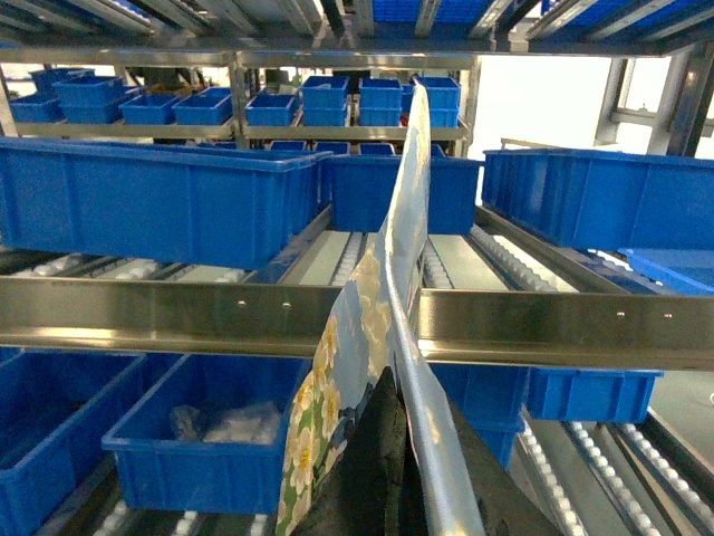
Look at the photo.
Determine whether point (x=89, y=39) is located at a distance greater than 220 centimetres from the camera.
No.
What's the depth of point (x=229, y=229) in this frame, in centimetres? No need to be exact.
Around 68 centimetres.
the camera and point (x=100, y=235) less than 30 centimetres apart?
No.
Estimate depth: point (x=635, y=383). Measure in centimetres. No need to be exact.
Around 116 centimetres.
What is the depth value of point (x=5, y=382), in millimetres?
Around 1151 millimetres.
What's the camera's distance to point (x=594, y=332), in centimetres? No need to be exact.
Around 56 centimetres.
